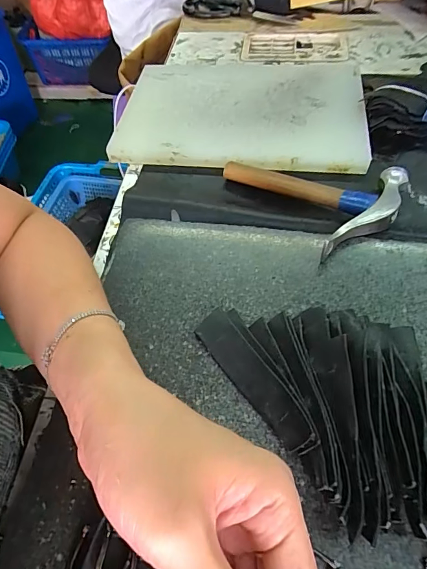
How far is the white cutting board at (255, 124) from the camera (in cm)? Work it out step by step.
Edges: (110, 137), (369, 137)
Physical span ~ 32.9 cm
Span in the image = 369 - 110 = 259 px
Focal length ~ 380 px
Depth = focal length * physical span / span in the image = 380 * 32.9 / 259 = 48.3 cm
